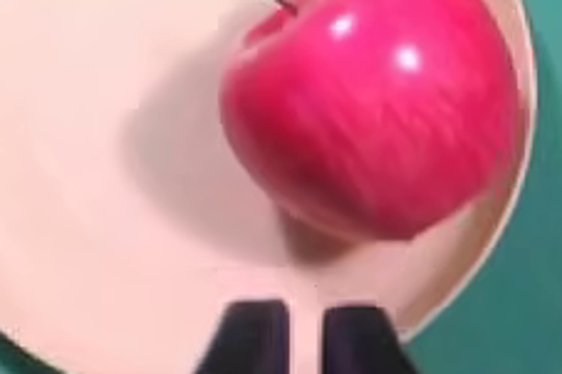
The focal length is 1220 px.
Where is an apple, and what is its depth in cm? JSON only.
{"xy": [372, 95], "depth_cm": 29.2}
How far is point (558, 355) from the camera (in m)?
0.354
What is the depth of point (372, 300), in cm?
35.1
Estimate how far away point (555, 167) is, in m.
0.370
